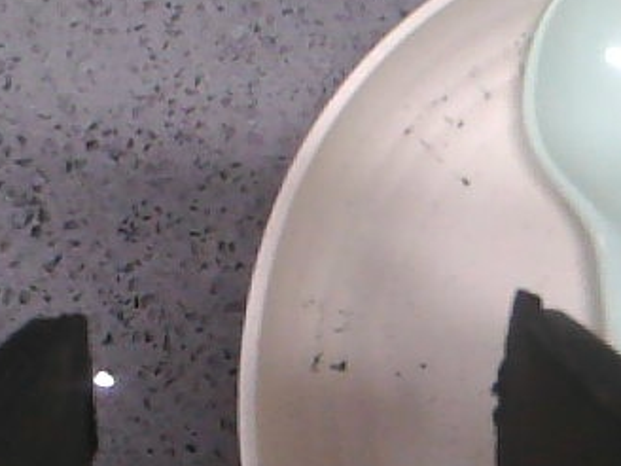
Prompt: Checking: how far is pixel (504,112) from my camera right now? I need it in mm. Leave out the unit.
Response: 205

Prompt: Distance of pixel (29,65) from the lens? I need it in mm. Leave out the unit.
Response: 206

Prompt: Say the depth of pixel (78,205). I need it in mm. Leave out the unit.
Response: 199

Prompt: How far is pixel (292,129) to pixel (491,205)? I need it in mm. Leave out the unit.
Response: 47

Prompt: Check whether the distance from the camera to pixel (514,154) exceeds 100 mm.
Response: Yep.

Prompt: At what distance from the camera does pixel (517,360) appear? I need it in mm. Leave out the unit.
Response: 114

